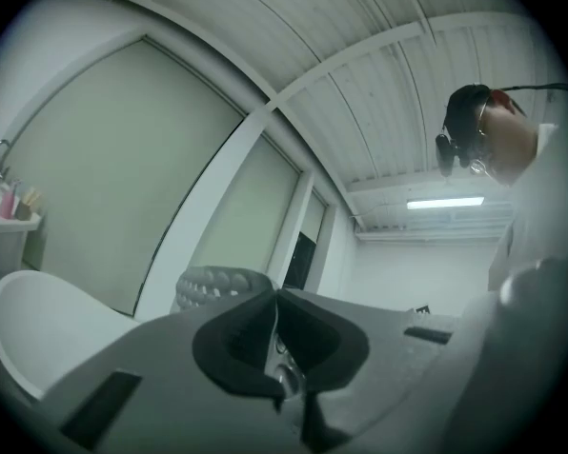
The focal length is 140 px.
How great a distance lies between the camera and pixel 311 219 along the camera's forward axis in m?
2.24

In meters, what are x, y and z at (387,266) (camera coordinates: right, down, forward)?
(2.269, 0.890, 2.758)

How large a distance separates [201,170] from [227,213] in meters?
0.44

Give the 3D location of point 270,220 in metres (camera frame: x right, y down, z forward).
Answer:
(-0.155, -0.075, 1.602)

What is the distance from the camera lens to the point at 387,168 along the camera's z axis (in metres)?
1.80

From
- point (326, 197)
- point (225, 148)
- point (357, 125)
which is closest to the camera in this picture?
point (225, 148)

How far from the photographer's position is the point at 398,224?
9.174ft

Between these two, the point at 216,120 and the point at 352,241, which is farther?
the point at 352,241

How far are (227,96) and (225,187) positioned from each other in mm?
1123

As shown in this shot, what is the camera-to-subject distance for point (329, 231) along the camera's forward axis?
230.0 cm

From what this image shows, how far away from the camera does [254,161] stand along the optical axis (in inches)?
57.69

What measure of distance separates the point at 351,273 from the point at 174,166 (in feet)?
11.14

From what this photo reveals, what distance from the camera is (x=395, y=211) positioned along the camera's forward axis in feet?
8.29

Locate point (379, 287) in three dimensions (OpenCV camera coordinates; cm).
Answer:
(203.4, 130.3, 264.8)

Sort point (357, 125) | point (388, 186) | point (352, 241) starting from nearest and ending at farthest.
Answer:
point (357, 125), point (388, 186), point (352, 241)

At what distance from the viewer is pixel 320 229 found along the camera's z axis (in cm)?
241.3

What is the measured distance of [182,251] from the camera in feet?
2.75

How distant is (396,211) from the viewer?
8.234ft

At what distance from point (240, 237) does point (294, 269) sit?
1.01m

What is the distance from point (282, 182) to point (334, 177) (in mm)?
866

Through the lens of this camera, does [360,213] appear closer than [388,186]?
No

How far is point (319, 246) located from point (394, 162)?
1.69 m

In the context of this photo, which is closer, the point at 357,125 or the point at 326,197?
the point at 357,125
